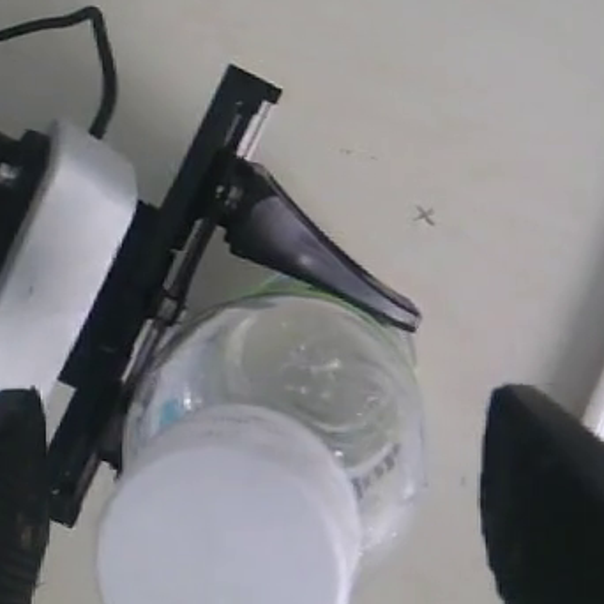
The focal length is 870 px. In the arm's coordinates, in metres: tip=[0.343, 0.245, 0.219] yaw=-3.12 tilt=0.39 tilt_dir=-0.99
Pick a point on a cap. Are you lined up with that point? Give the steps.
Cap: at (228, 537)
Going straight down, the gripper lands at: (287, 423)
Error right in the picture: about -0.006 m
Error up in the picture: about -0.015 m
Picture right, in the arm's axes = (cos(yaw), sin(yaw)) = (cos(-3.12), sin(-3.12)) = (-1.000, -0.022)
Picture up, in the arm's axes = (-sin(yaw), cos(yaw)) = (0.022, -1.000)
Move = error right * picture right + error up * picture up = -0.006 * (-1.000, -0.022) + (-0.015) * (0.022, -1.000) = (0.006, 0.015) m
New position = tip + move = (0.343, 0.245) + (0.006, 0.015) = (0.349, 0.260) m
Distance to move = sqrt(0.006^2 + 0.015^2) = 0.016 m
Lined up (within 0.02 m)? 0.016 < 0.02, so yes
